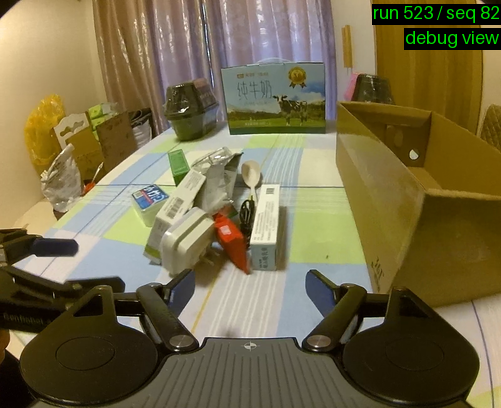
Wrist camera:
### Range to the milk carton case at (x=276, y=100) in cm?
56.8

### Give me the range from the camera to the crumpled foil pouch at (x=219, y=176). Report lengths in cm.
31.7

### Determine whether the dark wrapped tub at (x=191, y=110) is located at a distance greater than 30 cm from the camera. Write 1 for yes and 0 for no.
1

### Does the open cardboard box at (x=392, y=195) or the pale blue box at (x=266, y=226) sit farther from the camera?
pale blue box

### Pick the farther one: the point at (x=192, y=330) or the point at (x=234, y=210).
point at (x=234, y=210)

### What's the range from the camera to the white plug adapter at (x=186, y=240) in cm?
22.3

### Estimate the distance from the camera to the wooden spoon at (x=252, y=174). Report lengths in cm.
42.1

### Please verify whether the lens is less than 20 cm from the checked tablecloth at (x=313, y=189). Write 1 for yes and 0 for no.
0

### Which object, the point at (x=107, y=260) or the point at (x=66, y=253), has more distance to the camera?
point at (x=107, y=260)

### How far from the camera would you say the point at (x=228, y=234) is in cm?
24.6

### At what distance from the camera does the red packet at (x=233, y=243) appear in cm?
23.7

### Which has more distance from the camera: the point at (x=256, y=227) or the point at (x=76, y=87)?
point at (x=76, y=87)

